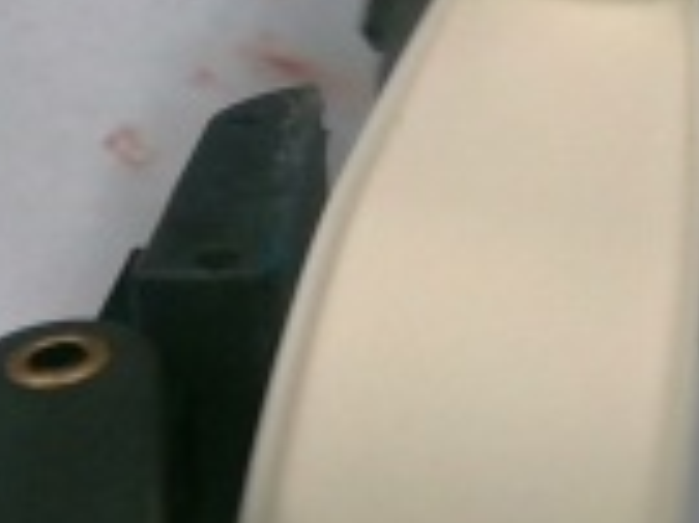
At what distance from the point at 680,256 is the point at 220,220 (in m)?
0.035

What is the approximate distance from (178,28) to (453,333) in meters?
0.231

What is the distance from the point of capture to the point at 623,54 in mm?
97

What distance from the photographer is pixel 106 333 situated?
7.9cm

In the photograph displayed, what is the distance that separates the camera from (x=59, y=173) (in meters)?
0.263

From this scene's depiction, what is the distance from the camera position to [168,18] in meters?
0.298

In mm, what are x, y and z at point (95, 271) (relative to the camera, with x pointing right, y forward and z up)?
(-53, 244, -2)

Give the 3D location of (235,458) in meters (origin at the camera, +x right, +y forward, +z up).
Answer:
(-0.008, 0.082, -0.014)

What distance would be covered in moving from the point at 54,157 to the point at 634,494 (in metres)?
0.216

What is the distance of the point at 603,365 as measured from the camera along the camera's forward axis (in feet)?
0.253

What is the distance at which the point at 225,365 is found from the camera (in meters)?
0.081

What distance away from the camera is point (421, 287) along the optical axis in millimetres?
81

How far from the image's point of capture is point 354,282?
8.1cm

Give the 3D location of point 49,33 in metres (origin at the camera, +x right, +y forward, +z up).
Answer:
(-0.077, 0.296, 0.059)

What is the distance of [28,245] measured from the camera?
0.250 m

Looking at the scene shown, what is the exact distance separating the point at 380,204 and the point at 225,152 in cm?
1.8

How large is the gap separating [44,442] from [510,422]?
0.030 meters
